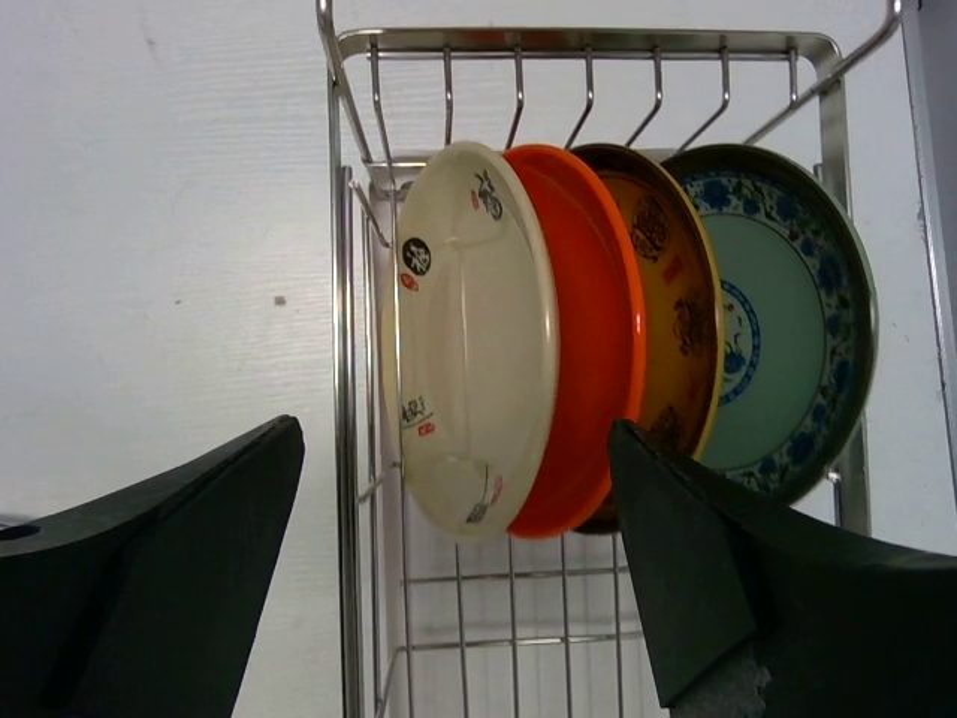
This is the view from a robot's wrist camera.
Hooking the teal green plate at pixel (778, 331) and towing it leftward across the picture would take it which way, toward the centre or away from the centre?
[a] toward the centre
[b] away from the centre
a
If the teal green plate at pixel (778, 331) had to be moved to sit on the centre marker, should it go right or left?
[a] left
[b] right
a
